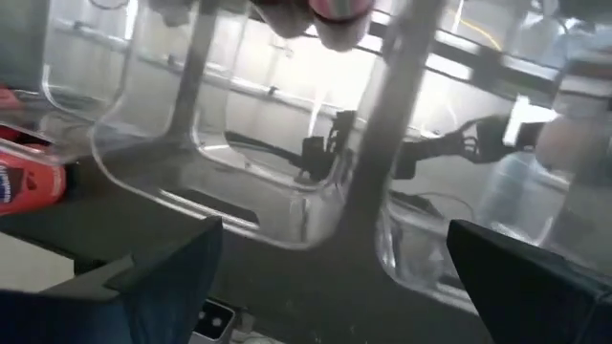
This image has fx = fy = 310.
Compute the depth of the surface at (180,325) in camera coordinates. Give it in cm. Answer in JSON. Answer: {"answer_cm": 7.8}
Compute the depth of the surface at (16,45) in camera coordinates. Give it in cm. Answer in JSON. Answer: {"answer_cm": 31.5}
Compute the depth of the surface at (211,42) in camera coordinates. Give it in cm. Answer in JSON. Answer: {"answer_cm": 28.6}
Compute the depth of the surface at (161,93) in camera coordinates. Give it in cm. Answer in JSON. Answer: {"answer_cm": 30.0}
Compute the depth of the surface at (65,220) in camera coordinates. Give it in cm. Answer in JSON. Answer: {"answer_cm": 33.8}
Compute the depth of the surface at (74,163) in camera coordinates. Give it in cm. Answer in JSON. Answer: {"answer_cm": 32.6}
What's the length of the vector from the surface at (65,220) to the surface at (16,45), in cm? Answer in JSON. Answer: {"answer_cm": 18.6}
